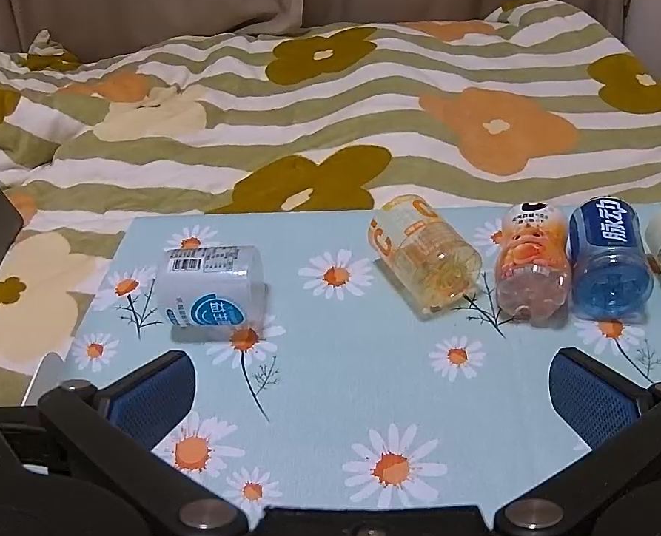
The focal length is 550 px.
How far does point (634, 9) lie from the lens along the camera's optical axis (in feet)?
4.154

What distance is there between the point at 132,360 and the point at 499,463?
0.912ft

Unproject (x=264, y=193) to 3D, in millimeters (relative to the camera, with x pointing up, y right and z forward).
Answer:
(118, -106, 872)

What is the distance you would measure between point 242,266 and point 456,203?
1.512 feet

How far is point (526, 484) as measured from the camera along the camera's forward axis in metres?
0.310

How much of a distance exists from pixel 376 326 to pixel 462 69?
88.9cm

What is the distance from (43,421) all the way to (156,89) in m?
1.178

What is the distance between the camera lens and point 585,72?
1.075m

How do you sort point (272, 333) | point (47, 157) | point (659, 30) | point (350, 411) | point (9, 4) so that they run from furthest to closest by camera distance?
1. point (9, 4)
2. point (659, 30)
3. point (47, 157)
4. point (272, 333)
5. point (350, 411)

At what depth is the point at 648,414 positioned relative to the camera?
83 millimetres

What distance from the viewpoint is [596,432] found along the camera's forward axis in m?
0.112

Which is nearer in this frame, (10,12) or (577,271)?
(577,271)

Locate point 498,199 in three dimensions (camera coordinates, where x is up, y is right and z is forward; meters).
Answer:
(0.101, 0.251, 0.797)

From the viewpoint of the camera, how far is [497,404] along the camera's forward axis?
35.4 cm

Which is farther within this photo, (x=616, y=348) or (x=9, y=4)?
(x=9, y=4)

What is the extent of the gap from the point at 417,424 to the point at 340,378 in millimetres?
65

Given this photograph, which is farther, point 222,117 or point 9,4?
point 9,4

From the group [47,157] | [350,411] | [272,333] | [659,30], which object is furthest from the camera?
[659,30]

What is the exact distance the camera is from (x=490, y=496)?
0.308 metres

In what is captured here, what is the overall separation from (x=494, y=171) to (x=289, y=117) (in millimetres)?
415

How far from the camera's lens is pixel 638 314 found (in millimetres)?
394

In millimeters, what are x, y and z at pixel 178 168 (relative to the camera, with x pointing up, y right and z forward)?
(171, -270, 938)

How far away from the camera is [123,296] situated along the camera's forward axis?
457mm
